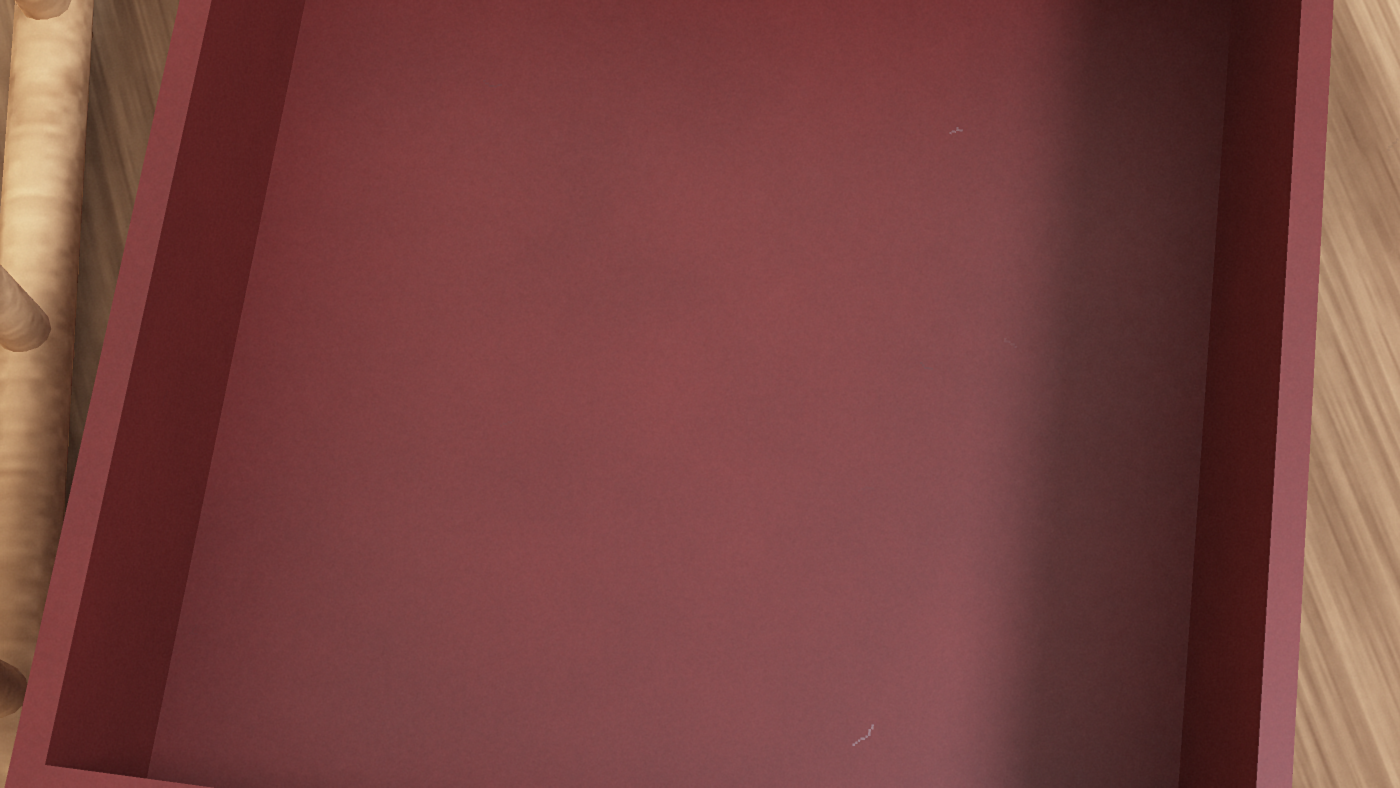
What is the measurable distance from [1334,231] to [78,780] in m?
0.19

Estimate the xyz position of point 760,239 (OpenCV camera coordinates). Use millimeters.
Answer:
(9, -22, 308)

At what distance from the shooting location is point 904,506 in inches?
11.67

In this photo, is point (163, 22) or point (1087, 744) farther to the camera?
point (163, 22)

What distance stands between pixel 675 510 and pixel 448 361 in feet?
0.13

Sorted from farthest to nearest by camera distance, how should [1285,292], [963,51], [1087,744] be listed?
[963,51], [1087,744], [1285,292]

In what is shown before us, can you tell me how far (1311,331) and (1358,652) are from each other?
58 millimetres

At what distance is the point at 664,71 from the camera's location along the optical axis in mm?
315

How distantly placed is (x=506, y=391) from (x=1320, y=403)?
116mm

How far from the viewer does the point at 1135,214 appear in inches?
12.15

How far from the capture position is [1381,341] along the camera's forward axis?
0.31m

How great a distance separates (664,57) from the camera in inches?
12.44

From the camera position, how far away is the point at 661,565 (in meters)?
0.29

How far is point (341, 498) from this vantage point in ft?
0.97

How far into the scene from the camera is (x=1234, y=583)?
267mm

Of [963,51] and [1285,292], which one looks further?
[963,51]

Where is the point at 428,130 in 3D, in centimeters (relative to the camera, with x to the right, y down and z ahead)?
(-4.0, -3.9, 31.3)

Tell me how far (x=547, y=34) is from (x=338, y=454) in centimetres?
7.0

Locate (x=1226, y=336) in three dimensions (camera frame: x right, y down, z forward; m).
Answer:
(0.072, -0.008, 0.291)

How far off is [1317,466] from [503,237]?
0.12m

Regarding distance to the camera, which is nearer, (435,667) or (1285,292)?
(1285,292)

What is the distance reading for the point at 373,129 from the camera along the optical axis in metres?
0.31

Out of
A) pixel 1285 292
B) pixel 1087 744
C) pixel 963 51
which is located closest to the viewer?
pixel 1285 292
